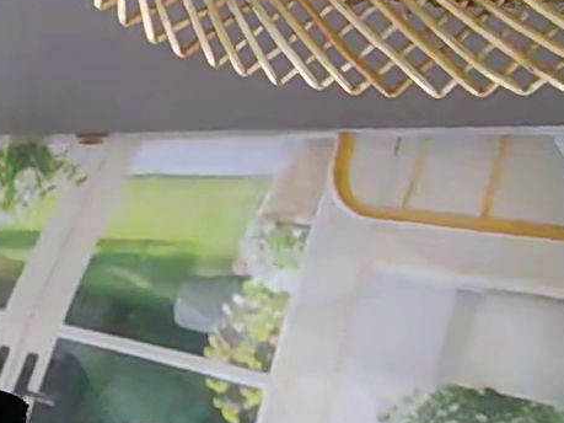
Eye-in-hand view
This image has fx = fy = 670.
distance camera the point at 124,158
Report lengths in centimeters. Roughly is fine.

68 cm

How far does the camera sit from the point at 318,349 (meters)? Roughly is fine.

0.53 m

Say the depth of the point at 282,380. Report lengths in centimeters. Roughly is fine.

53 cm

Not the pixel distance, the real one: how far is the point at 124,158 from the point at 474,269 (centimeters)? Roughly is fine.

34 cm

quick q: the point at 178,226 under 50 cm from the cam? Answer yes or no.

No

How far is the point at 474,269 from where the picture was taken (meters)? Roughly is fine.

0.52 m

